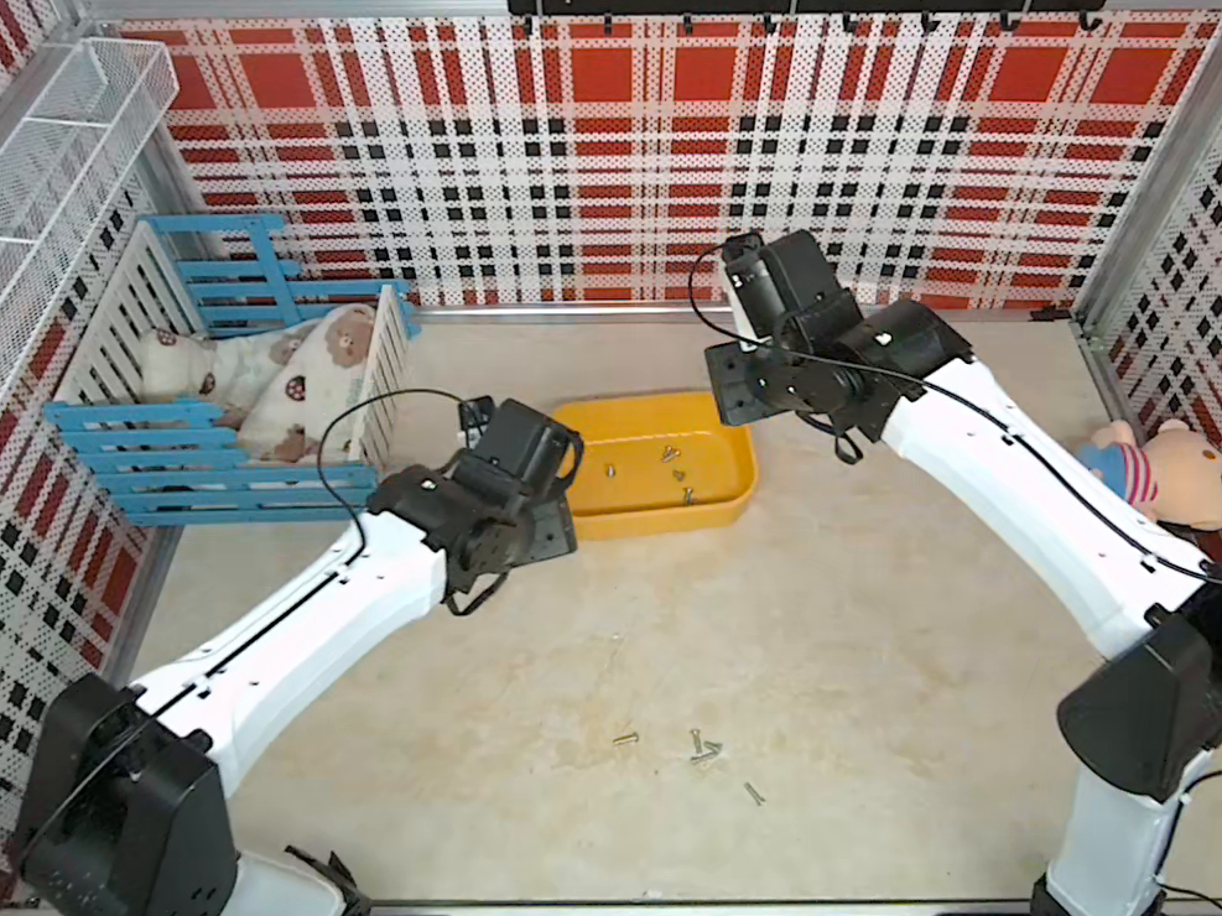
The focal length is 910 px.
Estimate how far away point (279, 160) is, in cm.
110.4
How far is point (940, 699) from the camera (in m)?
0.902
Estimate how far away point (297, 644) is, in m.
0.488
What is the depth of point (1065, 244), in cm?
119.6
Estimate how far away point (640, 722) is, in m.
0.883
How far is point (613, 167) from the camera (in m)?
1.123
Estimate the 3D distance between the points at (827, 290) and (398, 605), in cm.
34.5
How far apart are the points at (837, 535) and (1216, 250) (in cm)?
53.9
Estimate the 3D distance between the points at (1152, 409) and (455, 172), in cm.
93.2
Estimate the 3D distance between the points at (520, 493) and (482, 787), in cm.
37.1
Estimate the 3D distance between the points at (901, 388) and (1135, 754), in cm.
23.3
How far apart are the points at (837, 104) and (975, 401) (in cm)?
61.6
